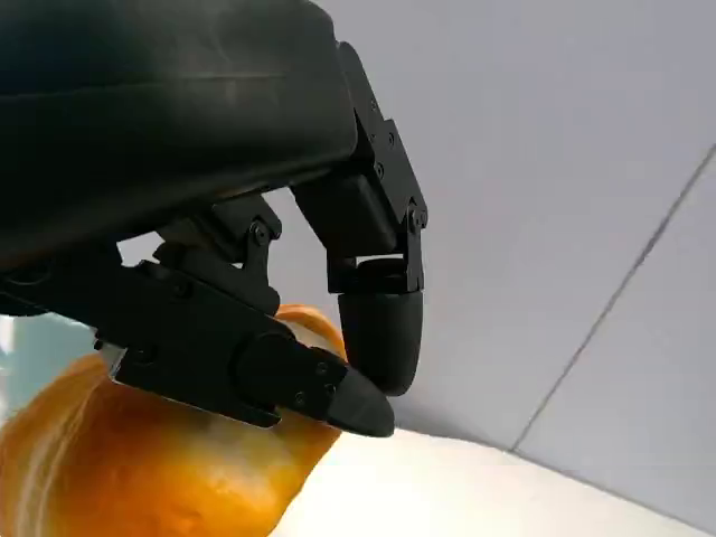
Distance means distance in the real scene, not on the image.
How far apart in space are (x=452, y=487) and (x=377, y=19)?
37.5 centimetres

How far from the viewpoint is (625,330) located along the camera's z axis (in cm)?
37.3

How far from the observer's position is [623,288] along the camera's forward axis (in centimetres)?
35.9

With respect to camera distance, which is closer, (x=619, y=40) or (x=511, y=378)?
(x=619, y=40)

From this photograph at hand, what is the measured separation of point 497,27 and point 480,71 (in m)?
0.031

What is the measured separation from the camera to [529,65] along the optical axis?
1.047 ft

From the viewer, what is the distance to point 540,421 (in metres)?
0.419

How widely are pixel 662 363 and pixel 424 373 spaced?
20.7 cm

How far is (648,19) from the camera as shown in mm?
297

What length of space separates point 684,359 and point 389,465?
0.268m

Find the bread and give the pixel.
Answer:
(147,471)

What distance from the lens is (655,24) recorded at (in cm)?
29.7

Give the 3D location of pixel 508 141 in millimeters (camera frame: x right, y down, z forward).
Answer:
(111, -99, 338)

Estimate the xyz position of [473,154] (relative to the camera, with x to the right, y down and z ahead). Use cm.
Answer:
(8.6, -9.1, 34.6)

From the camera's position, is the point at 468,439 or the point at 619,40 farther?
the point at 468,439

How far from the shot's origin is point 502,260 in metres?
0.368

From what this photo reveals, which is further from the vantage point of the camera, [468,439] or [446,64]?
[468,439]

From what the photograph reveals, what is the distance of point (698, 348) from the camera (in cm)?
36.9
